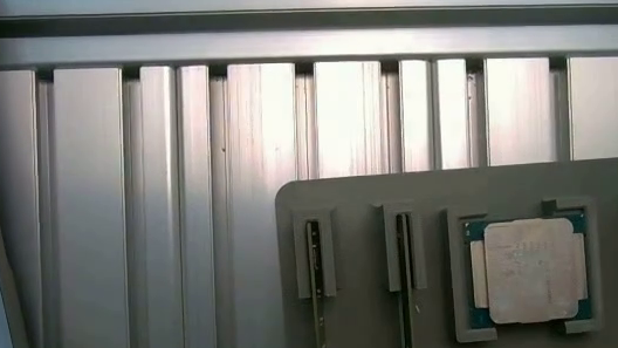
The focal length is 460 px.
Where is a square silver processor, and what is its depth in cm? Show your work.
Pixel: (529, 261)
Edges: (473, 274), (585, 267)
Size in the image = sqrt((585 - 473)^2 + (274 - 267)^2) = 112 px
Real size ≈ 4.8 cm
Depth = focal length * real size / size in the image = 460 * 4.8 / 112 = 19.7 cm
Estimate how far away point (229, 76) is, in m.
0.216
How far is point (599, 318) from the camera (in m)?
0.196
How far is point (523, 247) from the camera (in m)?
0.193
